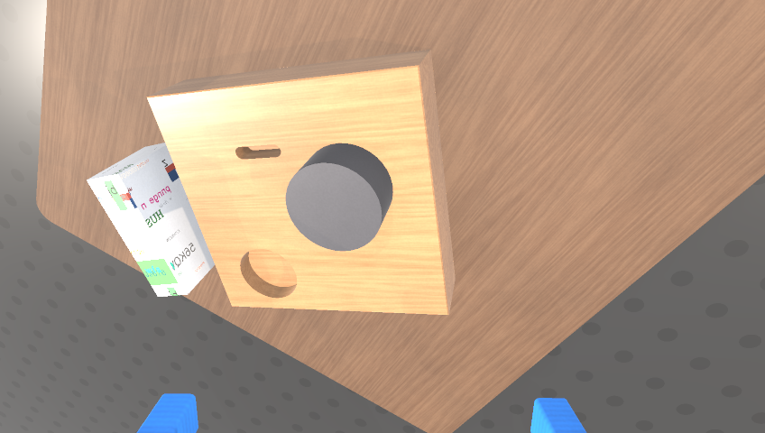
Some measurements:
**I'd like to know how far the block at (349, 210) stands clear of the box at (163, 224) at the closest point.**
approx. 1.1 centimeters

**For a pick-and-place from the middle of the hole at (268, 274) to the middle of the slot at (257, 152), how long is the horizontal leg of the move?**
approx. 6.3 centimeters

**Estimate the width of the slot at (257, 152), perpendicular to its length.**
approx. 0.5 centimeters

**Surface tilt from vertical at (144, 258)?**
approx. 90 degrees

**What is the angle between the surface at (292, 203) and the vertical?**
approx. 90 degrees

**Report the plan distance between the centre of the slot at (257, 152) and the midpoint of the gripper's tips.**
approx. 7.5 centimeters

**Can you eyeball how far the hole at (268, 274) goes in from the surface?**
approx. 0.9 centimeters

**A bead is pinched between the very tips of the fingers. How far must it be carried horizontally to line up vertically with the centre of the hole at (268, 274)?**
approx. 7.8 centimeters

